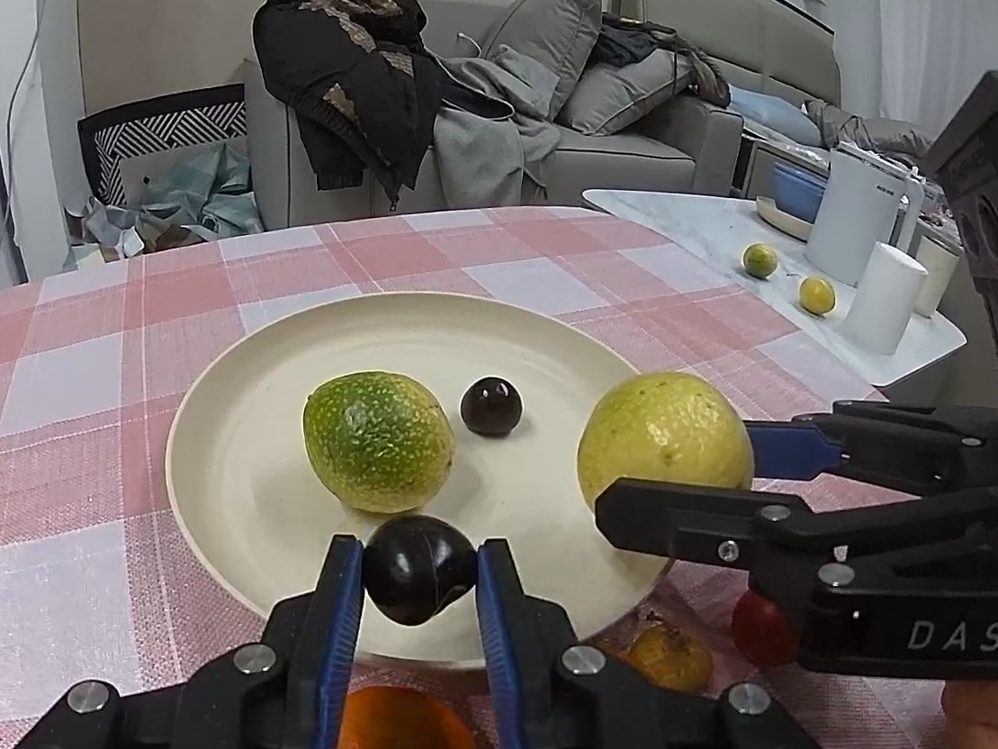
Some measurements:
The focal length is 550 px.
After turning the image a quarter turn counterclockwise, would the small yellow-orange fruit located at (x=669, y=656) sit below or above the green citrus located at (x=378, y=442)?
above
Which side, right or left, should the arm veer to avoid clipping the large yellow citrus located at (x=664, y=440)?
left
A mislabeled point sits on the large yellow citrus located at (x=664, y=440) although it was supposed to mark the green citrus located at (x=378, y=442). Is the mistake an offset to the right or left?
right
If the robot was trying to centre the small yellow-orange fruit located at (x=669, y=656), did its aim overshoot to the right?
no
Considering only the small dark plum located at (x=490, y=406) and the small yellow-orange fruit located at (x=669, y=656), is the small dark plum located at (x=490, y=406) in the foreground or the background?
the background
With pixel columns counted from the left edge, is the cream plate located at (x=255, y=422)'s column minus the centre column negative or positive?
negative
